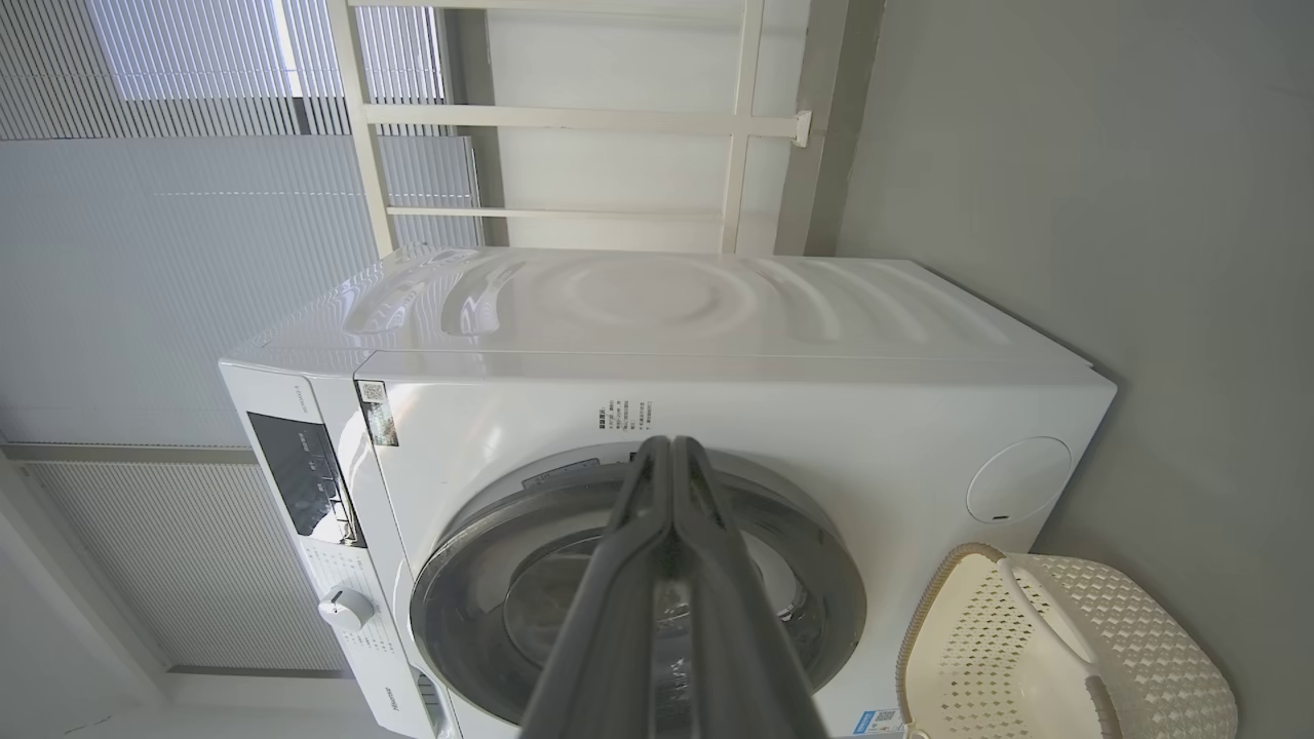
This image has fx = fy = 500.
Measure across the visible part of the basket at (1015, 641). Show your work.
True span ≈ 24.8 cm
Edges: (904, 641), (1192, 641)
Apparent span = 1192 - 904 = 288 px
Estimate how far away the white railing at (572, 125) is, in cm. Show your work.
True span ≈ 90.2 cm
Edges: (351, 127), (809, 123)
Apparent span = √((809 - 351)² + (127 - 123)²) = 458 px
Distance = focal length × true span / apparent span = 500 × 90.2 / 458 = 98.5 cm
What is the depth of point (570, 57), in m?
1.009
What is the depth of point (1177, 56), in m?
0.381
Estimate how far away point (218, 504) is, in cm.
147.7
